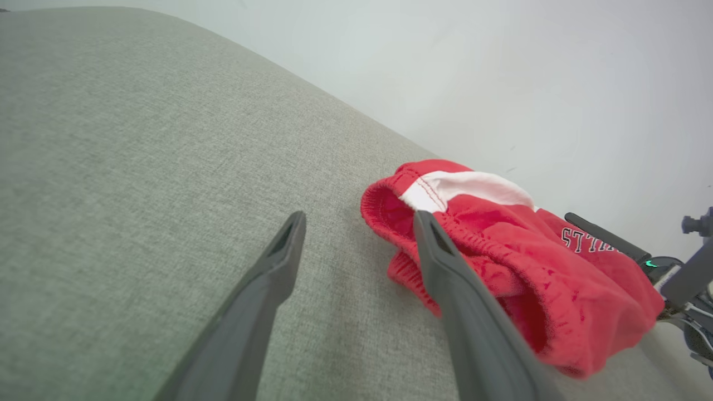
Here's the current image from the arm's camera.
[request] How far are the spot at pixel column 323, row 40 and the spot at pixel column 77, row 102 from each other? Report lengths in millimeters. Tell me briefly.
[reply] 355 mm
[request] Between the spot at pixel column 105, row 53 and the spot at pixel column 583, row 178, which is further from where the shot was taken? Tell me briefly.
[reply] It would be the spot at pixel column 583, row 178.
[request] Measure the spot at pixel column 317, row 34 to the spot at pixel column 134, row 94, straight line. Report lengths in millimeters. Tell me briefly.
[reply] Around 327 mm.
[request] How far back from the lens is the spot at pixel column 77, row 102? Report lengths in millimeters. Tell me briefly.
[reply] It's roughly 136 mm from the lens.
[request] What's the distance to the spot at pixel column 317, row 34 from the camera position? Report lengths in millimeters. Tell me briefly.
[reply] 416 mm.
[request] depth of the spot at pixel column 134, row 94
Report lengths in millimeters. Tell me briefly.
[reply] Maybe 158 mm.
[request] Could you estimate how far the spot at pixel column 248, row 366 is from the camera? Report lengths in millimeters. Tell me briefly.
[reply] The camera is 61 mm from the spot at pixel column 248, row 366.
